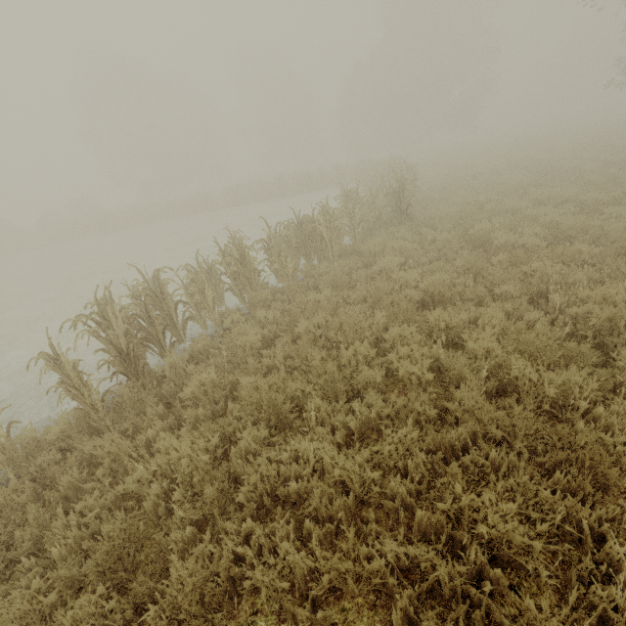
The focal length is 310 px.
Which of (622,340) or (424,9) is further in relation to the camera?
(424,9)

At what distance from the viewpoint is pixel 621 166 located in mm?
12820

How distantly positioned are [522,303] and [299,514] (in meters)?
4.98

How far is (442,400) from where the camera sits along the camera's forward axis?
158 inches

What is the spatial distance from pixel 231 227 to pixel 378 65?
105ft

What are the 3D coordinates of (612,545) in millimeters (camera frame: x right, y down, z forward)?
(2327, 1803, 2430)

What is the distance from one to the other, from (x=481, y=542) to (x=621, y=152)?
20373 millimetres

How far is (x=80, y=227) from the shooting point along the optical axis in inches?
1127

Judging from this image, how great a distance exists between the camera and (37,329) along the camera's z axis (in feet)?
36.3

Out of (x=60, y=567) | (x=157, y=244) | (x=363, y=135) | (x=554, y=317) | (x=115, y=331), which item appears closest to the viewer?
(x=60, y=567)

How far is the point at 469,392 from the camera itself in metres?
3.86

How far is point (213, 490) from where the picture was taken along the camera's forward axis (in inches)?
133

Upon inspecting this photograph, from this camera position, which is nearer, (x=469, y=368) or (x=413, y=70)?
(x=469, y=368)

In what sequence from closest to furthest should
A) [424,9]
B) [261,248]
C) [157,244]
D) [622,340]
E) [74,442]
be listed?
1. [622,340]
2. [74,442]
3. [261,248]
4. [157,244]
5. [424,9]

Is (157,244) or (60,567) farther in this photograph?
(157,244)

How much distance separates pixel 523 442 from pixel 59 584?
5086 mm

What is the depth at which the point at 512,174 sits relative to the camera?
16.2 metres

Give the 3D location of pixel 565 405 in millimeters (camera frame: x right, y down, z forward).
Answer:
(3034, 1109, 3756)

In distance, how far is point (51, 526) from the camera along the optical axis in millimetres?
3561

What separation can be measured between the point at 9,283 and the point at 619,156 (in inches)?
1292

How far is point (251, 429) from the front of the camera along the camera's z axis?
4.18 m
